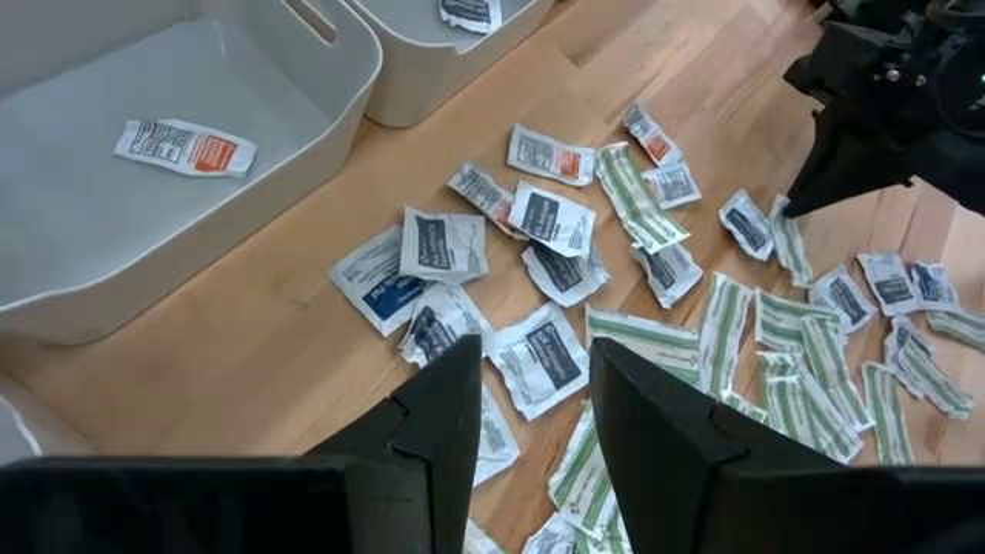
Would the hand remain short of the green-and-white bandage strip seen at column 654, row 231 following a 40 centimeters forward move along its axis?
No.

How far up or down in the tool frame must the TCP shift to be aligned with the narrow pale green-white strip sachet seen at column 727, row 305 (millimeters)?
81 millimeters down.

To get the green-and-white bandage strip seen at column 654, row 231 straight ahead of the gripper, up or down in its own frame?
Down.

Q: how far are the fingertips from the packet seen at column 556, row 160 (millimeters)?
260 millimeters.

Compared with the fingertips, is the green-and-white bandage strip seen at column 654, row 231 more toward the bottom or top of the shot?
Top.

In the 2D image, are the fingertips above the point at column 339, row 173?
No.

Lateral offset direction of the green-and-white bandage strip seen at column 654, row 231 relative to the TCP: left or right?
Right.

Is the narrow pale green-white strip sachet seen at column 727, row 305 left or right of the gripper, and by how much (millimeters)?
153 millimeters to the right.

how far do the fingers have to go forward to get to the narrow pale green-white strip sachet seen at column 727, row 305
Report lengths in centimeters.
23 centimeters.

